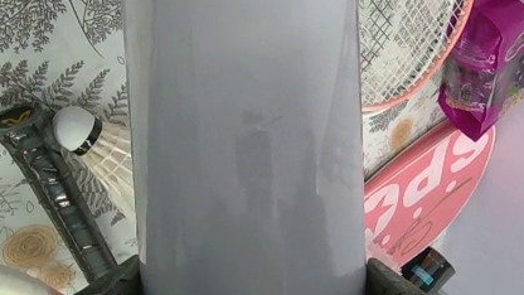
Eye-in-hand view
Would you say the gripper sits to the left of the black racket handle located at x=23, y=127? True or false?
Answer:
false
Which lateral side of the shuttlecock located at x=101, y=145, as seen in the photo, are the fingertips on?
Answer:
right
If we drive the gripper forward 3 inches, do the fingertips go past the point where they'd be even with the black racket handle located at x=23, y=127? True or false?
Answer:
false
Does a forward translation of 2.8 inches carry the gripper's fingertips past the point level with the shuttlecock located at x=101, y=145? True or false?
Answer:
false
